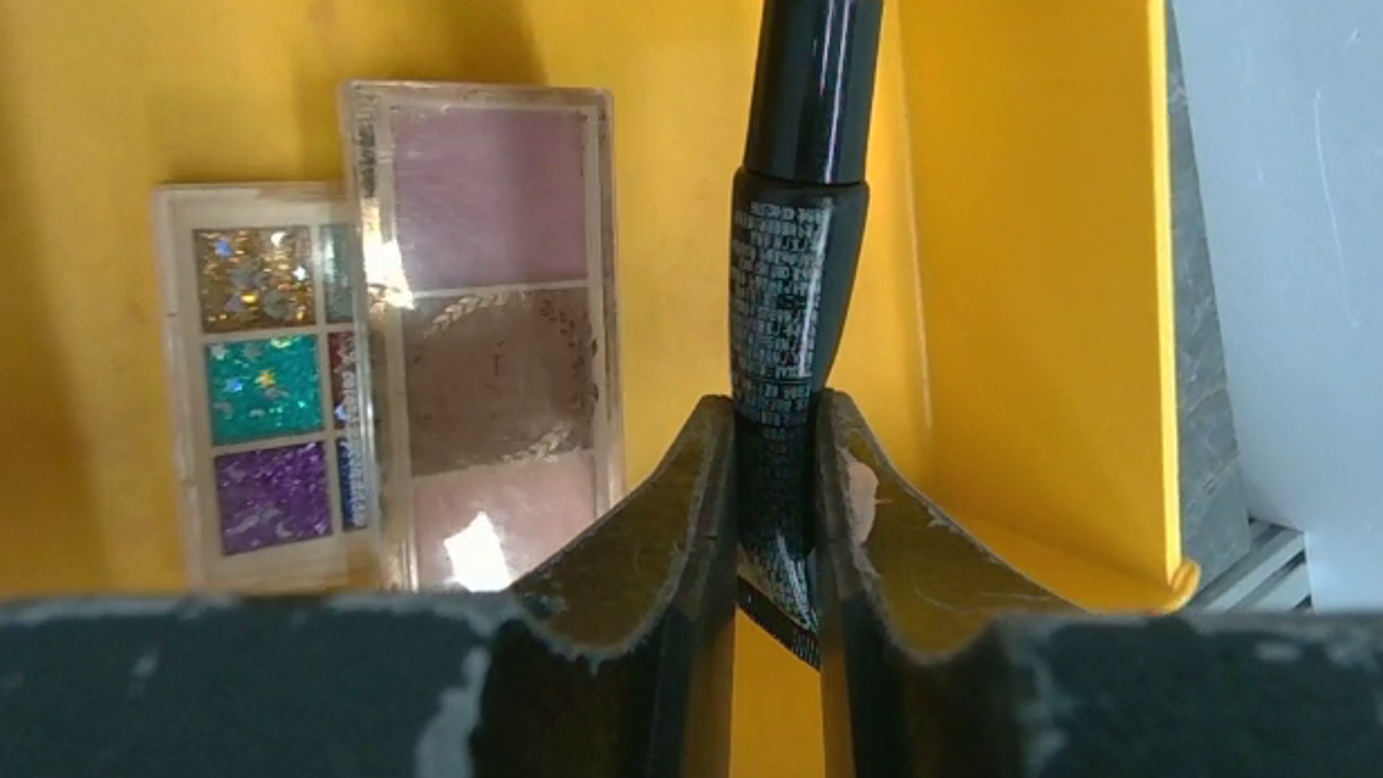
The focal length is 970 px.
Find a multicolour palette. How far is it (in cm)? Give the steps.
Location: (478, 160)
Endpoints: (368, 339), (612, 329)
Span in pixels = √((612 − 368)² + (339 − 329)²) = 244 px
Physical span ≈ 4.3 cm
Depth = focal length × physical span / span in pixels = 970 × 4.3 / 244 = 17.1 cm
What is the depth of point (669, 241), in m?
0.212
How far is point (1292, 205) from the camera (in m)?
0.495
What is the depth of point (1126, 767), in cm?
3.0
